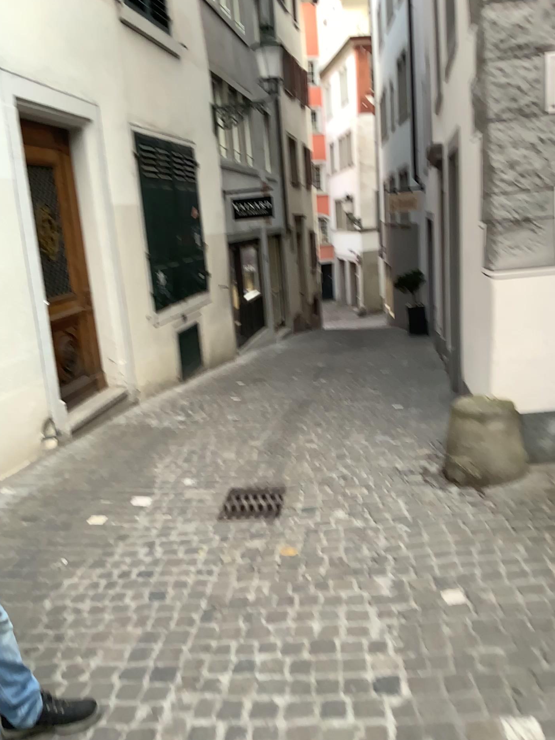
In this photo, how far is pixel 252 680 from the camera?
2.22 metres

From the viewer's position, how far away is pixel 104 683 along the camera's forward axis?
2288mm

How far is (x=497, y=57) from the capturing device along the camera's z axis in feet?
11.0

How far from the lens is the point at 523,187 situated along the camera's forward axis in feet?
11.5

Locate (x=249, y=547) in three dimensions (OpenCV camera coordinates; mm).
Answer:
(-146, 922, 3266)

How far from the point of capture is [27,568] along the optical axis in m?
3.21

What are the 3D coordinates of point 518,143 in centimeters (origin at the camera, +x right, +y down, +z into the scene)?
(133, -125, 345)

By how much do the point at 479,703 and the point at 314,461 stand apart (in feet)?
8.34

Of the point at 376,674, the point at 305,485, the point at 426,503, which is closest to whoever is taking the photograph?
the point at 376,674

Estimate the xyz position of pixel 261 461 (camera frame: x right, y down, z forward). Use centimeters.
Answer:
(-12, 67, 460)

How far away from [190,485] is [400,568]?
1.79 meters

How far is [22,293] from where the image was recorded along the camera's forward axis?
473 cm

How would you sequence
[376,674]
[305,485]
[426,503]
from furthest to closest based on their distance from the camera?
[305,485] → [426,503] → [376,674]

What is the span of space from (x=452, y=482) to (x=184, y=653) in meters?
2.00

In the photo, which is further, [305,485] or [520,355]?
[305,485]

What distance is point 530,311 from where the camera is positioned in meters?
3.62

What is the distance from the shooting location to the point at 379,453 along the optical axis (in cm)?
450

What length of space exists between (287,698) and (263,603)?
612 mm

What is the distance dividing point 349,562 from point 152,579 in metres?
0.95

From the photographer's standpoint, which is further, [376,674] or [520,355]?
[520,355]

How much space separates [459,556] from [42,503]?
2611mm

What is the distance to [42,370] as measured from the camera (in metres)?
4.93
